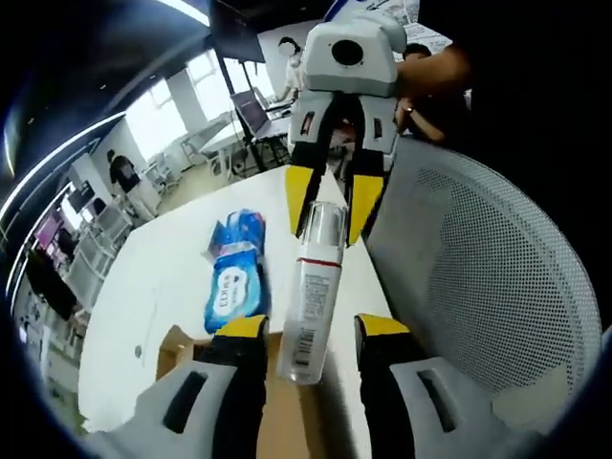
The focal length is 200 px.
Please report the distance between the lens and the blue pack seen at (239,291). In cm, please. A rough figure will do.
34 centimeters
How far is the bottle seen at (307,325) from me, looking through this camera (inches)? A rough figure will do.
4 inches
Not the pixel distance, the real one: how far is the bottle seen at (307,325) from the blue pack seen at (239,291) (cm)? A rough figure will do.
28 centimeters
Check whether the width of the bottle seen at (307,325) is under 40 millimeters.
Yep
